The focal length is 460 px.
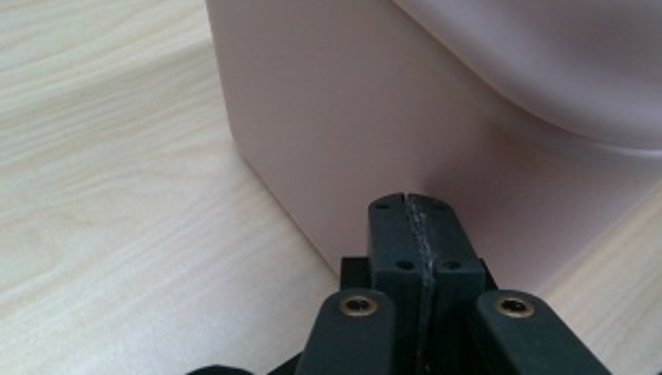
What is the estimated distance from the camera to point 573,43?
0.06 metres

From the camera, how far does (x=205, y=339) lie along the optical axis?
171 millimetres

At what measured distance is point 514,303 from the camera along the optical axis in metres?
0.07

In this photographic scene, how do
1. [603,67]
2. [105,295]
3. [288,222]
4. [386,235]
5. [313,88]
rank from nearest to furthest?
[603,67]
[386,235]
[313,88]
[105,295]
[288,222]

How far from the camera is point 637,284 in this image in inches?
7.59

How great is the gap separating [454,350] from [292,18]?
0.08m

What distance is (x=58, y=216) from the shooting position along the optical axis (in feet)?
0.66

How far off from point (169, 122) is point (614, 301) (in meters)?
0.22

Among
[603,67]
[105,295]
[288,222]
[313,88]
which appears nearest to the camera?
[603,67]

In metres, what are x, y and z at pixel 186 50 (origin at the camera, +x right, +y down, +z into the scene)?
(-0.080, -0.076, 0.268)

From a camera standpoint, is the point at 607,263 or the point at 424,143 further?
the point at 607,263

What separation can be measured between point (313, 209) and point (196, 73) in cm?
12.3

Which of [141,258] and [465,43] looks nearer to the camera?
[465,43]

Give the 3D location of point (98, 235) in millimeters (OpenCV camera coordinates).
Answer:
(-94, 20, 195)

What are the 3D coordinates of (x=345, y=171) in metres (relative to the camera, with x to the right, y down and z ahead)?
(0.005, -0.005, 0.137)

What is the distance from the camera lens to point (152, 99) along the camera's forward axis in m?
0.24

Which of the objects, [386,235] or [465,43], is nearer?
[465,43]

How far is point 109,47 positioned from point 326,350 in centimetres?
25.4

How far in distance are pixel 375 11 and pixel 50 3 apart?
27.3 cm

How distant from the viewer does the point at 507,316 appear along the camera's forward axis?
68 millimetres

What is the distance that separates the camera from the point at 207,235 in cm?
19.8

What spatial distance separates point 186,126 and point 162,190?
0.04 m

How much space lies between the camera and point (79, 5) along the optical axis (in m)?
0.29
